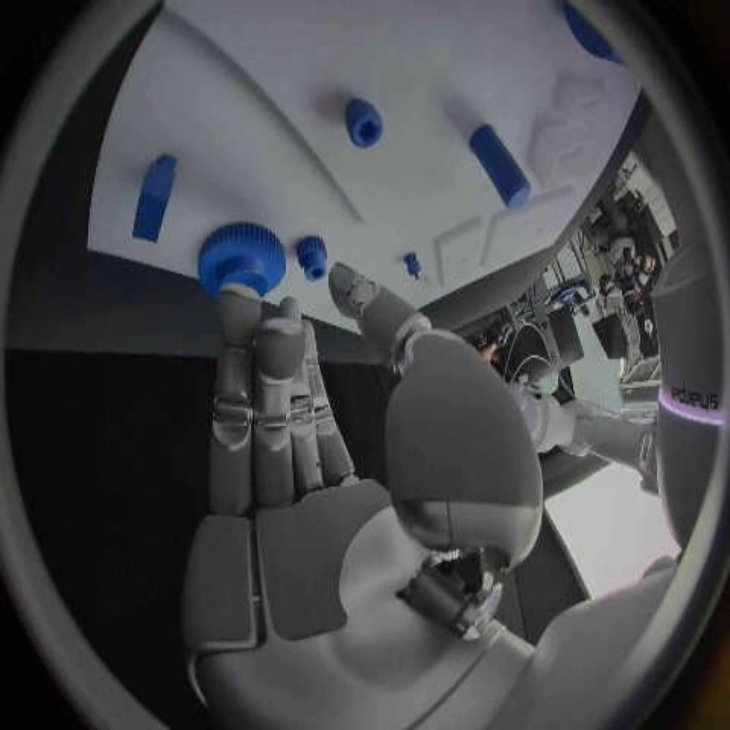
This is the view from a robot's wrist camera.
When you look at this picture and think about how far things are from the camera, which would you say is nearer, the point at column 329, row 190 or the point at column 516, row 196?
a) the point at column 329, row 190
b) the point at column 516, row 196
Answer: b
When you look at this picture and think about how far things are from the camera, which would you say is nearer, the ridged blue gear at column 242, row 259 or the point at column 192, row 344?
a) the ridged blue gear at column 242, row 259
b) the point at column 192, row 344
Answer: a
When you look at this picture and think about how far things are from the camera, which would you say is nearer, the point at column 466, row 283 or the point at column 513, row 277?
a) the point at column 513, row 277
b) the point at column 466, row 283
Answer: b
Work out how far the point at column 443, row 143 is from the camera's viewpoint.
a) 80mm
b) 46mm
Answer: a
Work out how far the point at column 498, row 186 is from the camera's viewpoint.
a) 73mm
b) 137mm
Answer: a
